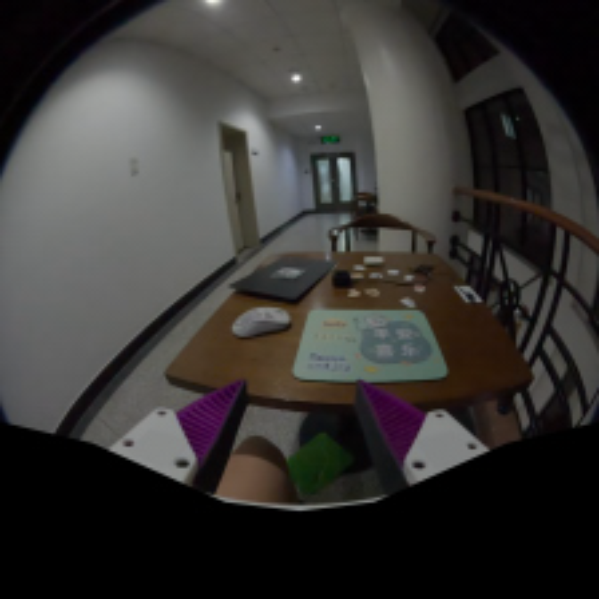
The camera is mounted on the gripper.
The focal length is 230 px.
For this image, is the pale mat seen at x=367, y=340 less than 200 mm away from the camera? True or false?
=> False
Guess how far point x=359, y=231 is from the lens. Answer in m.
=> Roughly 4.919 m
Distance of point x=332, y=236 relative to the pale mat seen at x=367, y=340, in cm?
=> Roughly 92.7 cm
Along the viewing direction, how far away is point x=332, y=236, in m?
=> Roughly 1.245 m
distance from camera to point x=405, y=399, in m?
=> Roughly 0.290 m
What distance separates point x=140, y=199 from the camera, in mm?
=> Roughly 1500 mm
